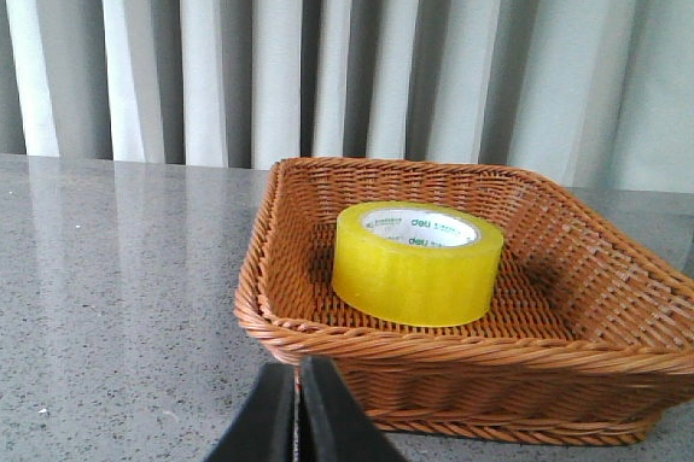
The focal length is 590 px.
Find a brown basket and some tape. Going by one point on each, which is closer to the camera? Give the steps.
Brown basket: pixel (579, 355), depth ≈ 24.5 cm
Tape: pixel (417, 264), depth ≈ 35.5 cm
Comparison: 24.5 < 35.5
Closer to the camera: brown basket
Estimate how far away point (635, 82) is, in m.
0.734
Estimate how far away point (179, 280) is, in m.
0.447
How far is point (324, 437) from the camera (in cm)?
8.4
